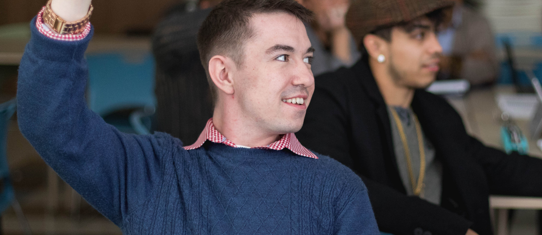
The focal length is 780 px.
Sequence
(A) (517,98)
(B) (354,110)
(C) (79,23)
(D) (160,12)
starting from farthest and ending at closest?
(D) (160,12) → (A) (517,98) → (B) (354,110) → (C) (79,23)

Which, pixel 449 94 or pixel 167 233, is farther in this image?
pixel 449 94

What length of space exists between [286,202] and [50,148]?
14.0 inches

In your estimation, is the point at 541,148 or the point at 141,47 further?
the point at 141,47

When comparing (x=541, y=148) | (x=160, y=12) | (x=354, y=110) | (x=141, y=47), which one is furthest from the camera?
(x=160, y=12)

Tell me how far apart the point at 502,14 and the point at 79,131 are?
4446 mm

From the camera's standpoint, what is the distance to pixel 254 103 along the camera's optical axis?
1263 mm

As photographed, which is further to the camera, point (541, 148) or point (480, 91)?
point (480, 91)

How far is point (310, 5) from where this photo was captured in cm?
332

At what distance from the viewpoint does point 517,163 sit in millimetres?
1994

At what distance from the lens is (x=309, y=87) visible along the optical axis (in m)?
1.28

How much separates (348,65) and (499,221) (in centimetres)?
97

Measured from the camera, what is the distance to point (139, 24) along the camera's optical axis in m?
6.17

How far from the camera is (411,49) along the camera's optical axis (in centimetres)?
194

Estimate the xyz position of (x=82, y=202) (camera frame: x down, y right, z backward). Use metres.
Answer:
(0.44, -0.98, -4.23)

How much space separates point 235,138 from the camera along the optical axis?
1.30 m

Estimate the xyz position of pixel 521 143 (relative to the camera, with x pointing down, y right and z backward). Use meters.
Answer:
(0.08, 0.76, -2.32)

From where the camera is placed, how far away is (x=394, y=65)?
195cm

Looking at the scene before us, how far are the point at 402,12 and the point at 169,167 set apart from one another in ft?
2.91

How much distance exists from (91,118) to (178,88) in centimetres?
129

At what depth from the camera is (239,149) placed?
1.28 meters

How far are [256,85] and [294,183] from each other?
6.6 inches

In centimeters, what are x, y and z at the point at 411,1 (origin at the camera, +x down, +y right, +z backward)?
(-29, 35, -193)
